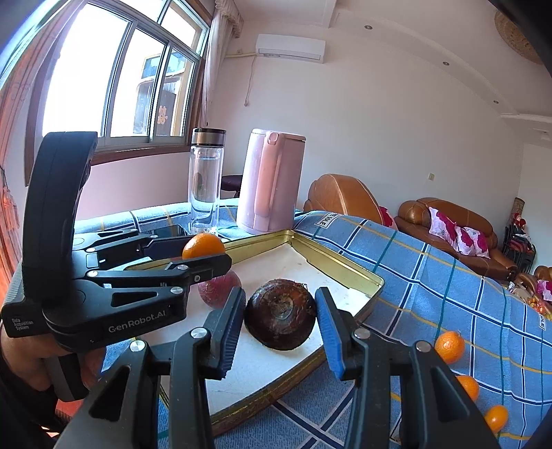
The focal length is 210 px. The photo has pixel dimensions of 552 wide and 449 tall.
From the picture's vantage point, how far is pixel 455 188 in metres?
2.199

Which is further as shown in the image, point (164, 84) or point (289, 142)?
point (164, 84)

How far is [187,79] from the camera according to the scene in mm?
1592

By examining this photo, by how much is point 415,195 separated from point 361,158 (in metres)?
0.912

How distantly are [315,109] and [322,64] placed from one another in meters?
0.629

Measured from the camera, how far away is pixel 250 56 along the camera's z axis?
1844mm

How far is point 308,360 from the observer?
0.469 feet

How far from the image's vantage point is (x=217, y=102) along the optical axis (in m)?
2.118

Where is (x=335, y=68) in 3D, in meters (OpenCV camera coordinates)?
(0.674, -2.001, 1.844)

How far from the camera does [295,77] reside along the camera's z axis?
1.947 meters

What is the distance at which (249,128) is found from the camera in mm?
2250

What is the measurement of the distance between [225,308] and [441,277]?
0.403 metres

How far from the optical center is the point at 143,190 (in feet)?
4.382

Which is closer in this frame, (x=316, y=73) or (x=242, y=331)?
(x=242, y=331)

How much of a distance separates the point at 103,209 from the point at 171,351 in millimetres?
1450

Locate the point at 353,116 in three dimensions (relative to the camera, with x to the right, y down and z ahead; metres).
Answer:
(0.877, -1.412, 2.081)

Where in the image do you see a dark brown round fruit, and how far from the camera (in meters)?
(280,319), 0.105 meters
